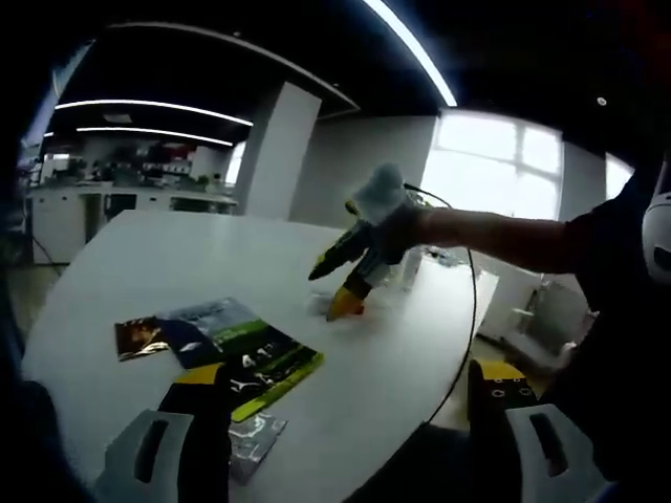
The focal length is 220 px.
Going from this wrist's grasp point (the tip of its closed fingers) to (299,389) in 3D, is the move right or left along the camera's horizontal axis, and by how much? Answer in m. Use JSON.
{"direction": "left", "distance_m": 0.037}

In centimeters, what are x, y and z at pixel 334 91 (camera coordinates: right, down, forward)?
(-13.9, -246.5, 247.2)

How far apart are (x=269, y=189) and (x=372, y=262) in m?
3.02

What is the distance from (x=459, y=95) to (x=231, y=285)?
10.240ft

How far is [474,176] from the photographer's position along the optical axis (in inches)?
83.89

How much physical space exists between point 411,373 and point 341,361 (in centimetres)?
8.3

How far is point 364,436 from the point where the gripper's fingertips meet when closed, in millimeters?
85

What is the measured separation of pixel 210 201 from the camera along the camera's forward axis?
2398 mm

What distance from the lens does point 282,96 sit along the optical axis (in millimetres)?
2367

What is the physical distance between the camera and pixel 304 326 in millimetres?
275

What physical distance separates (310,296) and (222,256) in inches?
9.08

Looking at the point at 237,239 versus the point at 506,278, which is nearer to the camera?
the point at 237,239

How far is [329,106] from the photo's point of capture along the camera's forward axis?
3.21 meters

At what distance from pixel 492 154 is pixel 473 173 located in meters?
0.36

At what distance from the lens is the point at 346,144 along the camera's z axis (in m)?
3.22

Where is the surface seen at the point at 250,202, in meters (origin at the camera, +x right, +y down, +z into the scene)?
(-1.286, -0.838, 2.752)

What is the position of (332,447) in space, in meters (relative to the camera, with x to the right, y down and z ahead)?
(-0.008, 0.131, 0.119)

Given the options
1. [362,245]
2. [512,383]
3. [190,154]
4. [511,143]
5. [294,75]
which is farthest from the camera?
[190,154]

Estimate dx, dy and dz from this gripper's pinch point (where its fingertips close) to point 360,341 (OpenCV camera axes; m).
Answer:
(0.022, 0.048, 0.149)

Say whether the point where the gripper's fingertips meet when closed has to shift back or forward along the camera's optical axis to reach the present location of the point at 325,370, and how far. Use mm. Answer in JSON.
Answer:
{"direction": "forward", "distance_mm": 80}

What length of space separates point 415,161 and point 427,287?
2.49 m

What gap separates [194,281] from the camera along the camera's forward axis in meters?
0.29

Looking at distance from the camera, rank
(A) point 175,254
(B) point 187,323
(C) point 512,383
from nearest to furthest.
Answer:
(C) point 512,383 < (B) point 187,323 < (A) point 175,254

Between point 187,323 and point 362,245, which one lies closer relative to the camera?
point 187,323

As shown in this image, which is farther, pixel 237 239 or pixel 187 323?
pixel 237 239

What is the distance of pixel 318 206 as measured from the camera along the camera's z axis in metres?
3.58

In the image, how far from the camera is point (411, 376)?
22.1 centimetres
